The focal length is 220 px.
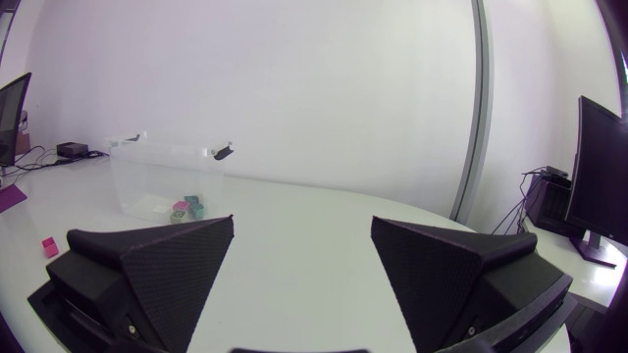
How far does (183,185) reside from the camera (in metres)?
0.378

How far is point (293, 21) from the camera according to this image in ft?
2.250

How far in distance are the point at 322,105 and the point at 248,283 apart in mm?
622

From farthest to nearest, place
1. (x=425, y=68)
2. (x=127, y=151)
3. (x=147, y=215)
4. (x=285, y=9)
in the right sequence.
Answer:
(x=425, y=68) → (x=285, y=9) → (x=147, y=215) → (x=127, y=151)

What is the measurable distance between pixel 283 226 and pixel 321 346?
1.034 ft

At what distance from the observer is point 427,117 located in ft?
2.522

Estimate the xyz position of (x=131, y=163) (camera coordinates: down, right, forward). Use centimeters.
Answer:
(-0.4, -34.8, 35.0)

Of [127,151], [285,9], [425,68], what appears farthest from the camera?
[425,68]

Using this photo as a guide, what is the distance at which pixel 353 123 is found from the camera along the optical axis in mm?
775

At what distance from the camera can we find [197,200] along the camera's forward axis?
395 millimetres

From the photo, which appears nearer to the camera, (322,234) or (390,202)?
(322,234)

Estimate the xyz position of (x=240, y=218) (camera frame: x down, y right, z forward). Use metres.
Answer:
(0.125, -0.152, 0.502)

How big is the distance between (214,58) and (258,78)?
197mm

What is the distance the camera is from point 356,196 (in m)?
0.758

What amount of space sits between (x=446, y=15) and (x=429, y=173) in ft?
2.346

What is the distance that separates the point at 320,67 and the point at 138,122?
2.592 ft

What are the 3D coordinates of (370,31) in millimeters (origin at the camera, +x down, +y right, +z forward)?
(-494, 241, 695)

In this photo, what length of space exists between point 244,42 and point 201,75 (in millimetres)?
201

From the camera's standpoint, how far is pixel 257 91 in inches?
29.38

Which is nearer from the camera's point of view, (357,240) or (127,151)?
(127,151)

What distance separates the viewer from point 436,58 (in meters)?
0.713

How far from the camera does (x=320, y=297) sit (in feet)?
0.948

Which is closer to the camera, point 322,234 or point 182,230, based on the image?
point 182,230
